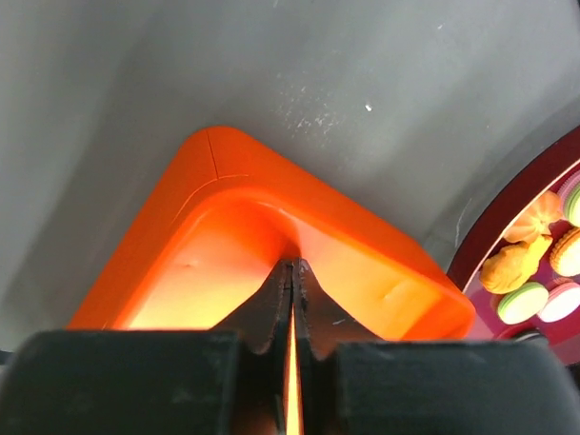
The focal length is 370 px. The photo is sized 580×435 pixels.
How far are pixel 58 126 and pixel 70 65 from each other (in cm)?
2.7

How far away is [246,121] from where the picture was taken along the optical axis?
17.9 cm

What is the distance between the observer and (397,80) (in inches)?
7.38

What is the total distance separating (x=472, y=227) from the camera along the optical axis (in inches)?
10.34

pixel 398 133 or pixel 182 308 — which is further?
pixel 398 133

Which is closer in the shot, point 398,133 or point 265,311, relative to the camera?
point 265,311

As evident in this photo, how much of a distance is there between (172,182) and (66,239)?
75 mm

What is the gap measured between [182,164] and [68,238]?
0.079 meters

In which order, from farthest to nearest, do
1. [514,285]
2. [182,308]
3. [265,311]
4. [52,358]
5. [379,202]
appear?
[514,285] → [379,202] → [182,308] → [265,311] → [52,358]

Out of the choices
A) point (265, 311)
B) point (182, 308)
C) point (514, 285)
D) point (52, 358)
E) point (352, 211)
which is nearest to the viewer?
point (52, 358)

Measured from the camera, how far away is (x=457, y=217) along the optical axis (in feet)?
0.833

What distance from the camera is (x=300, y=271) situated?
12.6cm

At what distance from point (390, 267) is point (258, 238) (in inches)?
2.69

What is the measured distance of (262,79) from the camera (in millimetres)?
170

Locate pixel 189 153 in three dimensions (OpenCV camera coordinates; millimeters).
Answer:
(-44, -28, 162)

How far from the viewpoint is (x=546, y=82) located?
0.696ft

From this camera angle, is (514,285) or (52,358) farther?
(514,285)

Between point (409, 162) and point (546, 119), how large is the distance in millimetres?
93

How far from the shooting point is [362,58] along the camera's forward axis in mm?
177

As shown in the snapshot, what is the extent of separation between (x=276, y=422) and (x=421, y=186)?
7.38 inches

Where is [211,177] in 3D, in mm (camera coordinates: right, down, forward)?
(-28, -14, 133)

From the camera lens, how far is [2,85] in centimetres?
14.4

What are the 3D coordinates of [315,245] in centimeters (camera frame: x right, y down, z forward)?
(1.0, 1.1, 14.8)
